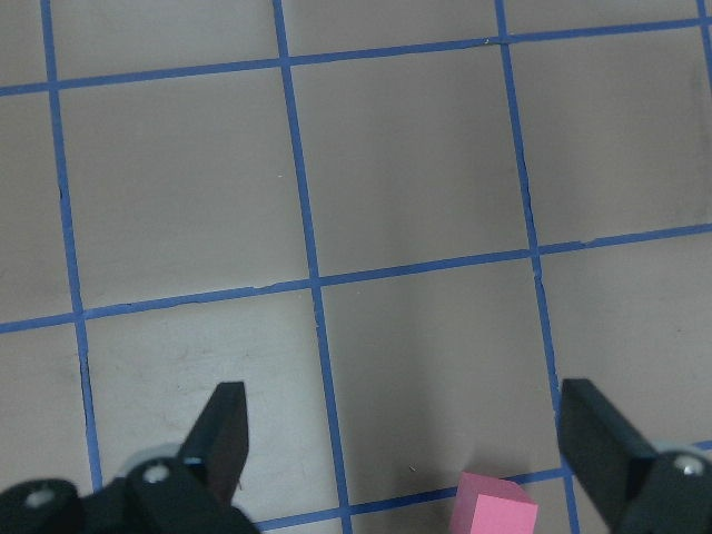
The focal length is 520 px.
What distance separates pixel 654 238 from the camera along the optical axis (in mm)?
573

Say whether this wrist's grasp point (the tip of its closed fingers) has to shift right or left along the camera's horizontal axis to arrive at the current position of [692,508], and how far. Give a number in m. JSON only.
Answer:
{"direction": "right", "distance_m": 0.042}

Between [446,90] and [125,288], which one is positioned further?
[446,90]

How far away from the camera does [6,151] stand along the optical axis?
52.1cm

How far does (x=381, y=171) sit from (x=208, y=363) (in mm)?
266

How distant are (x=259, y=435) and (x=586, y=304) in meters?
0.37

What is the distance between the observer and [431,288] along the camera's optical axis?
1.803 feet

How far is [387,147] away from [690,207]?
34.5cm

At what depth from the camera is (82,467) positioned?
51.2 cm

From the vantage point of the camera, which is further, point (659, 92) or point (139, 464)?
point (659, 92)

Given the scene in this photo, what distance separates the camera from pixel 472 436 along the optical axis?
54.5 centimetres

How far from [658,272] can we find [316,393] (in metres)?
0.39

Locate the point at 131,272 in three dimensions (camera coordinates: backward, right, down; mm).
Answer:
(-526, -236, 7)

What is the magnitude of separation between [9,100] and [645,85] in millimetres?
679

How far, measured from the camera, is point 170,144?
21.09 inches

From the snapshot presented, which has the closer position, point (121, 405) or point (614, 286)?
point (121, 405)

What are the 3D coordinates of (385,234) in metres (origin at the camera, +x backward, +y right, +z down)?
(-0.549, 0.022, -0.032)

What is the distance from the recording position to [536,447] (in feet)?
1.80

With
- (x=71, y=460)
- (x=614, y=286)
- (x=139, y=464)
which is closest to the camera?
(x=139, y=464)

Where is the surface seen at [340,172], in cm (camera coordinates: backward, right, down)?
(-54.9, -2.5, -9.7)

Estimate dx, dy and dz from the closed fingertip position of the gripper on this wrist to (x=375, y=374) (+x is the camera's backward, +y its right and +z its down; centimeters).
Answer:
(-38.1, 0.0, 7.5)

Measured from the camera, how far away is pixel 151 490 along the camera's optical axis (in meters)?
0.09

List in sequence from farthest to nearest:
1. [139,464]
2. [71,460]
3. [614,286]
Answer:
[614,286]
[71,460]
[139,464]

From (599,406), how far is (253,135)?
0.48m

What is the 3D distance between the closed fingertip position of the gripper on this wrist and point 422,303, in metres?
0.39

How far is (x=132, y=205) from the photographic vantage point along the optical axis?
529mm

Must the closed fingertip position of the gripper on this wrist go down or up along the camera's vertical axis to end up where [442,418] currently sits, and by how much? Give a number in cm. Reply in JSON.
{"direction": "down", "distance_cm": 12.2}
